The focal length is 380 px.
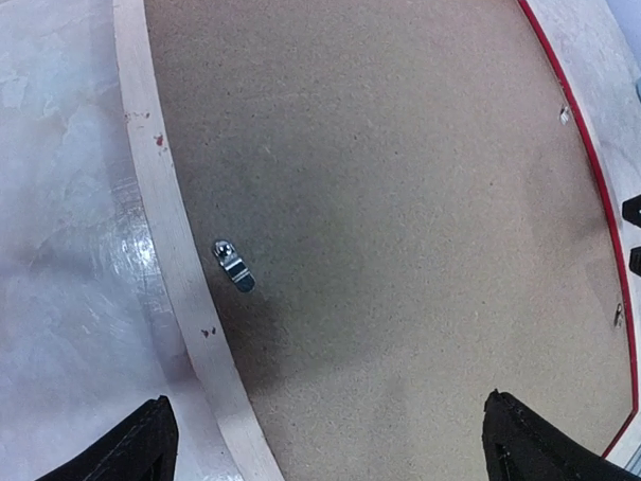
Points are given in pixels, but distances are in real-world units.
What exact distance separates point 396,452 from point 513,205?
15.0 centimetres

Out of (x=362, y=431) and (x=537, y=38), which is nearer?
(x=362, y=431)

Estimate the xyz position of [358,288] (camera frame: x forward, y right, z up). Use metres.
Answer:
(0.163, 0.017, -0.021)

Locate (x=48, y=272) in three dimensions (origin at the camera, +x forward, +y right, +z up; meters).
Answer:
(0.127, -0.114, -0.014)

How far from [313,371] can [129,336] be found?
0.256 ft

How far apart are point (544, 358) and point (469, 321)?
70 millimetres

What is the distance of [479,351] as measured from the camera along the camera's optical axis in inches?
7.04

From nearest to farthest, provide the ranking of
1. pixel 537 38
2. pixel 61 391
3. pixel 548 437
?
1. pixel 548 437
2. pixel 61 391
3. pixel 537 38

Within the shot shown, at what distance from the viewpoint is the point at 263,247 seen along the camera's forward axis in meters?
0.151

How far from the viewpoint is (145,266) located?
5.64 inches

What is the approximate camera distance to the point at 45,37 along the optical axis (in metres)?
0.134

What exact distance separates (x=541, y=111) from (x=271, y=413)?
259 mm

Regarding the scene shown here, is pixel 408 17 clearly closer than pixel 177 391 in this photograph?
No

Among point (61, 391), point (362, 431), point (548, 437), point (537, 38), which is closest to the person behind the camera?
point (548, 437)

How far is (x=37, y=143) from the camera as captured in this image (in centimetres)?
13.1

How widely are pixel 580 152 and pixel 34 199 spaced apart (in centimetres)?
35.6

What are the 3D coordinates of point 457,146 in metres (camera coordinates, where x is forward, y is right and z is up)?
(0.191, 0.075, 0.051)

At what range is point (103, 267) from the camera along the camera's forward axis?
13.7 cm

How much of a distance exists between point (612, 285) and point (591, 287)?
4.4cm

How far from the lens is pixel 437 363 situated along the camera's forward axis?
6.71 inches

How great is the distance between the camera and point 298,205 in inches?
6.25

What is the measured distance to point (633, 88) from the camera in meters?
0.368

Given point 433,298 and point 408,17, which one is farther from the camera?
point 408,17
